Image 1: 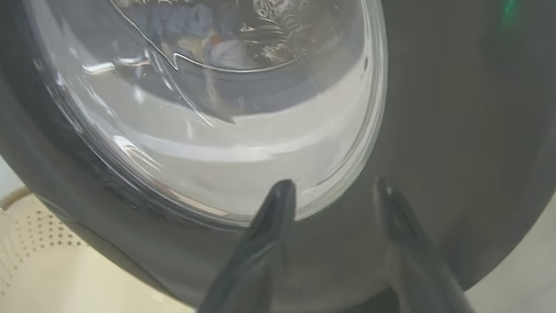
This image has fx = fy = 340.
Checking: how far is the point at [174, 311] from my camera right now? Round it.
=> roughly 57 cm
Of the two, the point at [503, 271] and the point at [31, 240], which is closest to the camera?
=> the point at [31, 240]
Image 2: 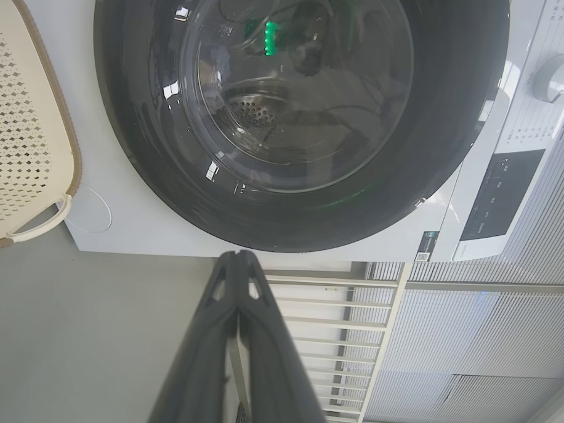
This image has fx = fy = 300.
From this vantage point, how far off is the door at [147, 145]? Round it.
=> roughly 39 cm
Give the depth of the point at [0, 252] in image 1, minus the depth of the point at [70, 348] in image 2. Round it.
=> -9 cm
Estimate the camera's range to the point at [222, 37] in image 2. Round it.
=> roughly 39 cm
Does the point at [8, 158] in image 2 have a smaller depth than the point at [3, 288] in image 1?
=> yes
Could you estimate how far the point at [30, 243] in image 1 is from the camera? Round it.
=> roughly 52 cm
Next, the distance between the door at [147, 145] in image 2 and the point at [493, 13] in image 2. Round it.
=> roughly 41 cm
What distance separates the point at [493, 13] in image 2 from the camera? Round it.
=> roughly 30 cm
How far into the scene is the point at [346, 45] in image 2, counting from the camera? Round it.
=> roughly 39 cm
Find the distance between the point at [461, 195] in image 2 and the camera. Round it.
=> roughly 46 cm
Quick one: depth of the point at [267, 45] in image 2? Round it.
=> roughly 40 cm
